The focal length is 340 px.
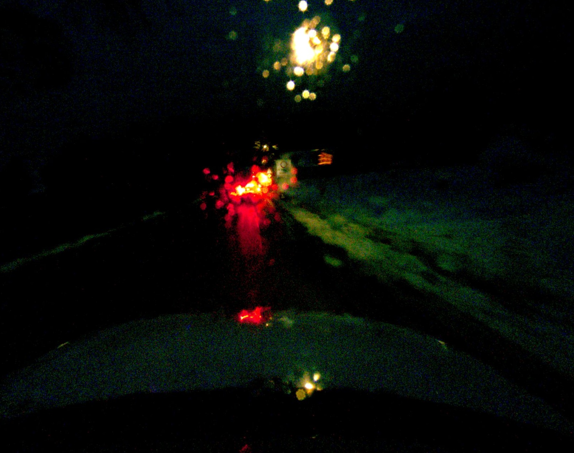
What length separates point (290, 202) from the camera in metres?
23.8

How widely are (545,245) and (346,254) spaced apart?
490 centimetres

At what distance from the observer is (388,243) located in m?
8.25

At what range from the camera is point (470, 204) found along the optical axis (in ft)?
55.7

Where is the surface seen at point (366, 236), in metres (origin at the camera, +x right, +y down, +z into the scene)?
(2.00, 0.22, 9.17)

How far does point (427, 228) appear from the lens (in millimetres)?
12255

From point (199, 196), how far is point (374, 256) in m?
39.6

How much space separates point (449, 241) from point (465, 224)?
105 inches

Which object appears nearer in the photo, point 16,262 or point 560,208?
point 16,262

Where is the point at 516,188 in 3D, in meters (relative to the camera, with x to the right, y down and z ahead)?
(12.69, -2.21, 20.69)

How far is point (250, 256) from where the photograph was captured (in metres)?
7.35

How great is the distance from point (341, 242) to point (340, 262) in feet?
5.69

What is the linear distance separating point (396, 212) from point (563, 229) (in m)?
7.16

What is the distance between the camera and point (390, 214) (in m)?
16.2

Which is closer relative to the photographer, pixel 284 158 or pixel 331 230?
pixel 331 230

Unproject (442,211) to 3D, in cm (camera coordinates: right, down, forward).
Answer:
(663, -71, 1567)

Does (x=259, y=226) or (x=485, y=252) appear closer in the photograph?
(x=485, y=252)

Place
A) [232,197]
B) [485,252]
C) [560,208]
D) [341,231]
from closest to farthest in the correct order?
1. [485,252]
2. [341,231]
3. [560,208]
4. [232,197]

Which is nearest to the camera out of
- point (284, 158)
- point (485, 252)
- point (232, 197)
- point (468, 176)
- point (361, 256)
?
point (361, 256)

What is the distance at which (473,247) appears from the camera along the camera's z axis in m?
8.84

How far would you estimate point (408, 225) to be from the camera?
1310 cm

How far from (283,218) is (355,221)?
15475mm

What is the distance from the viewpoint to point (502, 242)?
31.2ft
